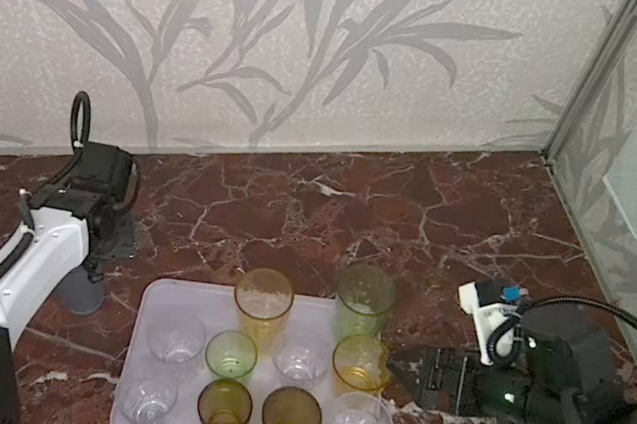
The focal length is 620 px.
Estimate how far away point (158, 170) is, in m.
1.223
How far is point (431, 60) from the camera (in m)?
1.133
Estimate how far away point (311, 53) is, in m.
1.117
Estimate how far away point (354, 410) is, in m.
0.857
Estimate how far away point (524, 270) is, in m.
1.070
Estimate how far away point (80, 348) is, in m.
0.972
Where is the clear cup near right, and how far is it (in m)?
(304, 361), 0.946 m
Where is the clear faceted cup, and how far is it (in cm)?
(172, 346), 95.8 cm
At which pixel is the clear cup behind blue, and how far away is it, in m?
(148, 405), 0.908 m
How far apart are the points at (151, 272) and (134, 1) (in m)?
0.455
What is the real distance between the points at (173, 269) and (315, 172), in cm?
34.9
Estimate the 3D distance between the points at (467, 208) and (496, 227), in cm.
6.1
